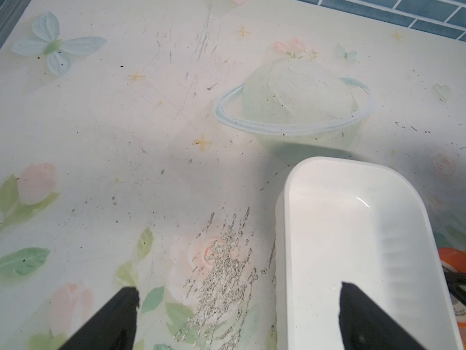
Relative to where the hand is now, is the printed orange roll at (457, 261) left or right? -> Right.
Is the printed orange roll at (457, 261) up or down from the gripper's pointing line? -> Down.
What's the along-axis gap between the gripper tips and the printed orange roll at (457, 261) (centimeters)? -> 12.3 cm.
